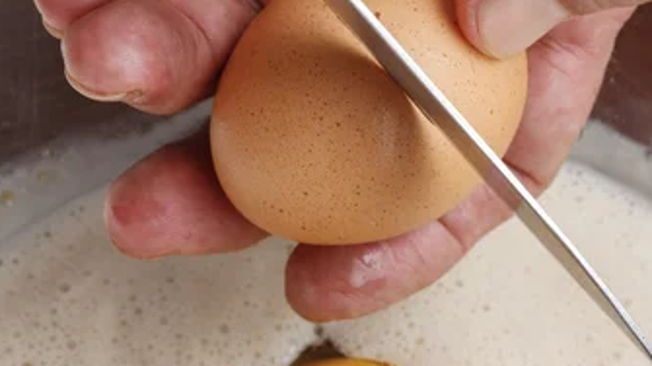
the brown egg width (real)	48 mm.
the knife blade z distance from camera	346 mm.
